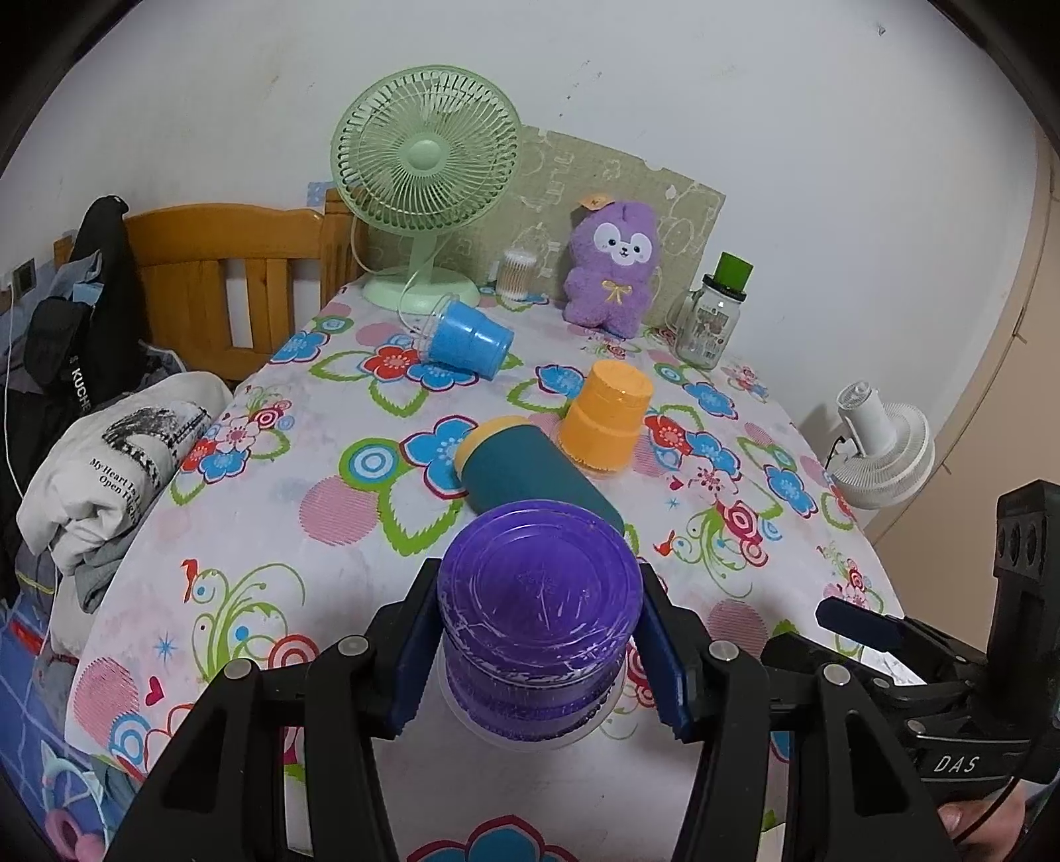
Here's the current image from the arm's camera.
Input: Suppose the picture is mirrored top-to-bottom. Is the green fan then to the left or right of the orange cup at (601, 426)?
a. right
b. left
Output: b
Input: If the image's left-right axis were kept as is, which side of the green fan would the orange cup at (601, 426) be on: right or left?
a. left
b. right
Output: b
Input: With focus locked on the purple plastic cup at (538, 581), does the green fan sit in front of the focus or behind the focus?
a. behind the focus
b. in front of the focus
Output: a
